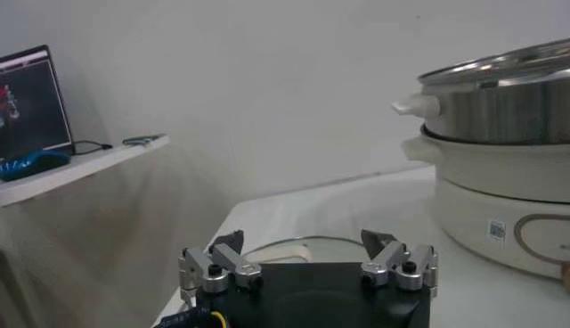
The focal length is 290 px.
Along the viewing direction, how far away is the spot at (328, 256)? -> The depth is 43.3 cm.
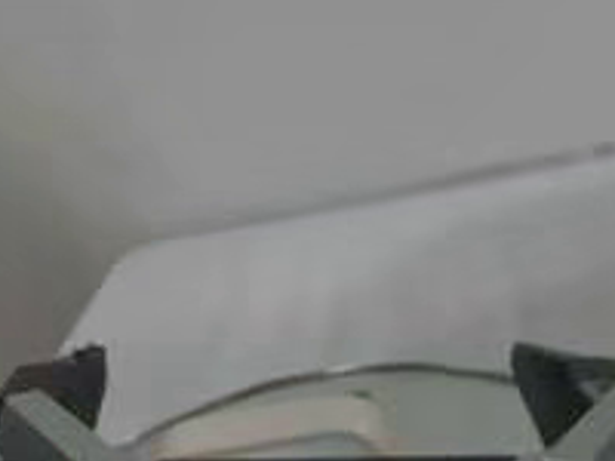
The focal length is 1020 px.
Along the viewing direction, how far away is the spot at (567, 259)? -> The depth is 59.2 cm.
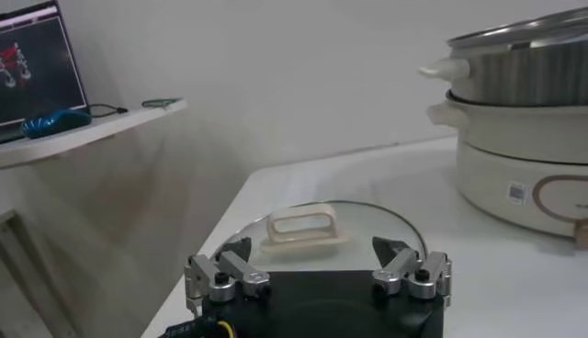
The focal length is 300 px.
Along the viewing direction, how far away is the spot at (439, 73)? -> The depth is 36.3 cm.
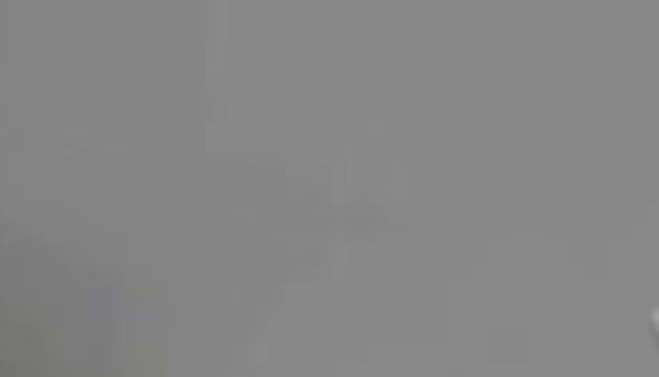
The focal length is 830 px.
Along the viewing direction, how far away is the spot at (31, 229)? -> The depth is 69.5 cm.
